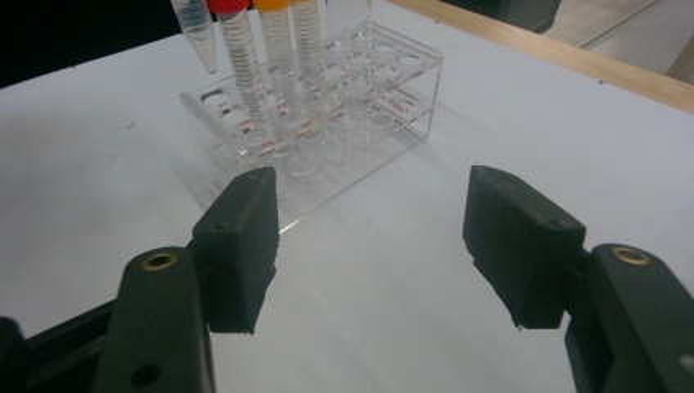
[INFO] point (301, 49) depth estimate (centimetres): 23.7
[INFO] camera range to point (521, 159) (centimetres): 27.2
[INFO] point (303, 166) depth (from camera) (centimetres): 22.1
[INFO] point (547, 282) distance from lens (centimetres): 7.7
